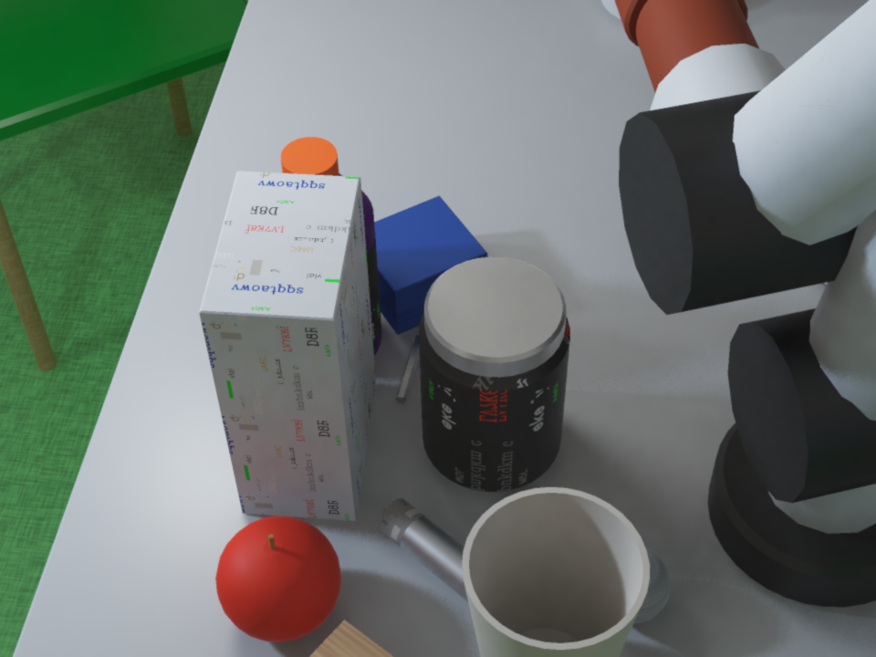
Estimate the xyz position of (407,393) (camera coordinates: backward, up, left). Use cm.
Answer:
(-80.6, -3.8, 1.8)

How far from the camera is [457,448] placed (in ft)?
2.42

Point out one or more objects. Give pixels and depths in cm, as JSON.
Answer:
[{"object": "jar", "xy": [493, 373], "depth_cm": 68.5}]

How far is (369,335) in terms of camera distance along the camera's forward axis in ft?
2.51

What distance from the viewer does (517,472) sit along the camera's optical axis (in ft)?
2.45

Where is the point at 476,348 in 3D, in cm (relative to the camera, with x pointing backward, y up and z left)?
(-68.3, -1.0, -1.9)

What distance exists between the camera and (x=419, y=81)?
1.00 m

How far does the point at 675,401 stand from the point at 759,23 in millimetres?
371

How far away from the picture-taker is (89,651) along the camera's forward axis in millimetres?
704

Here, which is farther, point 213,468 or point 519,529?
point 213,468

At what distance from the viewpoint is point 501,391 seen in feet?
2.27

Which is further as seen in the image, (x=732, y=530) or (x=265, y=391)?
(x=732, y=530)

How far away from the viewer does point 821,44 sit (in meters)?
0.52

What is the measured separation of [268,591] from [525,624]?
5.18 inches

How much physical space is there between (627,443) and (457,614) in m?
0.14

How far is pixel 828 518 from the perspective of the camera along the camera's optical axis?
0.69 metres

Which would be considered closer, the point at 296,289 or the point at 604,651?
the point at 604,651

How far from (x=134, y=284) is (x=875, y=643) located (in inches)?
64.15
